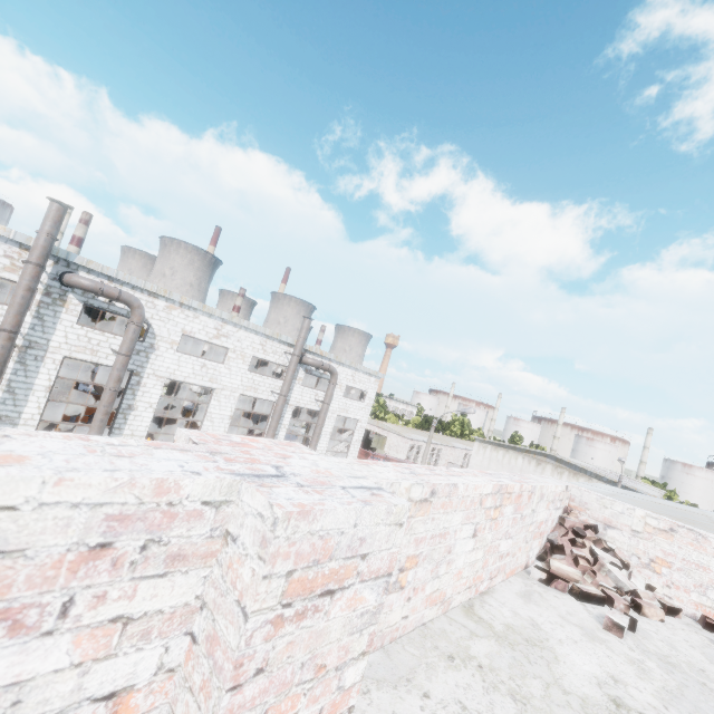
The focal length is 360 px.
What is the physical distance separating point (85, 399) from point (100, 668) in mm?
34752

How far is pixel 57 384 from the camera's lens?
30453 mm

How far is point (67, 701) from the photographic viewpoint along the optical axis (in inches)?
30.8

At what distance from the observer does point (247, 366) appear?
74.1 ft

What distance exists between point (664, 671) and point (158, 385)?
20953 mm

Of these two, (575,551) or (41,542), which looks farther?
(575,551)

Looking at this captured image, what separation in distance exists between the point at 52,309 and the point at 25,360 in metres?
2.42

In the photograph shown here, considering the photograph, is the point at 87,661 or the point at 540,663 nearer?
the point at 87,661

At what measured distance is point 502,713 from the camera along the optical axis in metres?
1.53

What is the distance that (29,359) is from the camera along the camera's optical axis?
50.0 feet

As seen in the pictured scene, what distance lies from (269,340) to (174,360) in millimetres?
5934

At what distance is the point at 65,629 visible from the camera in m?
0.76

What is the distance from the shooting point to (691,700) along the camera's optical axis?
6.74 feet

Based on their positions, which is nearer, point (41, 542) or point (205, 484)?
point (41, 542)

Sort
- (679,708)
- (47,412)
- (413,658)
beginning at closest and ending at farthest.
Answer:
(413,658), (679,708), (47,412)

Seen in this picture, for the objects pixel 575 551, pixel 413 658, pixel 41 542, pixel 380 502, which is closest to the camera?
pixel 41 542

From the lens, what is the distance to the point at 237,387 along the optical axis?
22.3m

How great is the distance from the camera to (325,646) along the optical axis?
1071 millimetres

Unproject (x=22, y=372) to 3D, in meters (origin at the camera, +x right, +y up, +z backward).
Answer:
(-14.19, -0.64, -15.16)

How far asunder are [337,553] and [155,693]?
56 cm

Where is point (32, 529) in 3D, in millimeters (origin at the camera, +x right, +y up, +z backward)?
(-629, -334, -692)

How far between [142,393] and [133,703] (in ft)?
67.7

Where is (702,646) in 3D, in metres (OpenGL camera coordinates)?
(2.74, -2.30, -2.83)
